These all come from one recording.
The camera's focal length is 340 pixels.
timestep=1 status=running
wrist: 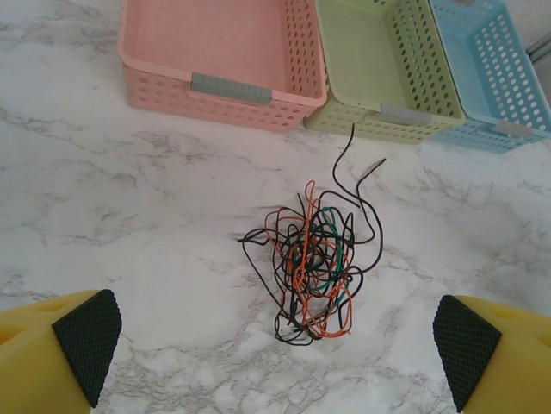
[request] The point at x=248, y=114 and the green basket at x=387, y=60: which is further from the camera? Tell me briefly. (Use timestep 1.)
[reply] Looks like the green basket at x=387, y=60.
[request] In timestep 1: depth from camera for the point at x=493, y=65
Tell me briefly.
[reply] About 62.0 centimetres from the camera.
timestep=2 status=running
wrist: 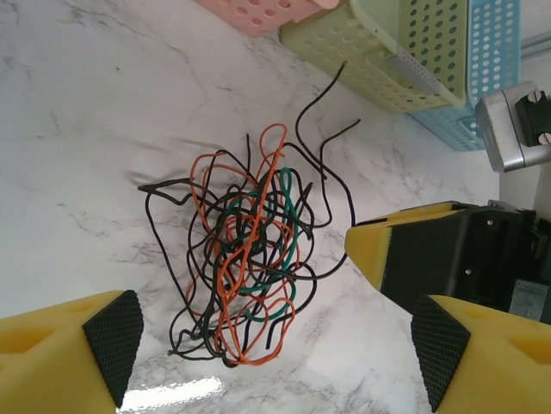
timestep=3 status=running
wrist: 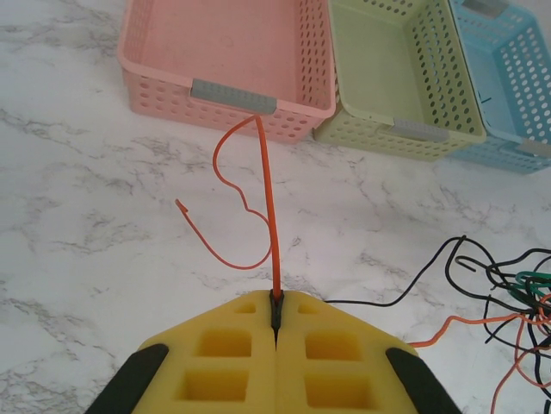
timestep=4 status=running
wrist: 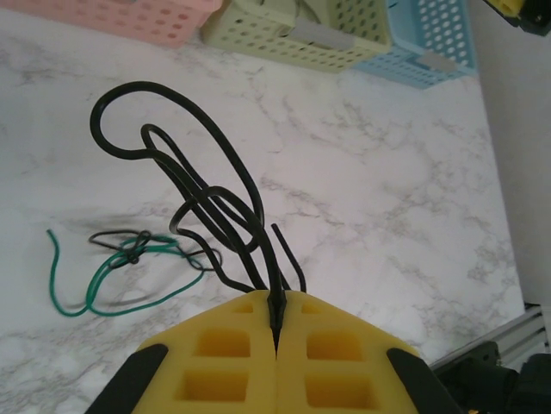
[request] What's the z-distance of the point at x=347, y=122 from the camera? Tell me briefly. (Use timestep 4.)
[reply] Approximately 44.8 centimetres.
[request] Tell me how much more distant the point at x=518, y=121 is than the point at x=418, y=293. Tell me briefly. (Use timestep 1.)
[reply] About 14.9 centimetres.
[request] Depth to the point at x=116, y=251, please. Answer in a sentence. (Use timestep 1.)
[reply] It's 31.3 centimetres away.
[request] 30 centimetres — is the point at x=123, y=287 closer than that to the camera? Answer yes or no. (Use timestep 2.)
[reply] yes
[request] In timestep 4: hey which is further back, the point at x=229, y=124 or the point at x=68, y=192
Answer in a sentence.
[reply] The point at x=229, y=124 sits farther back.
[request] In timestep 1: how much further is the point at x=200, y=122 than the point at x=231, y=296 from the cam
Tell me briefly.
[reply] Looks like 5.4 centimetres.
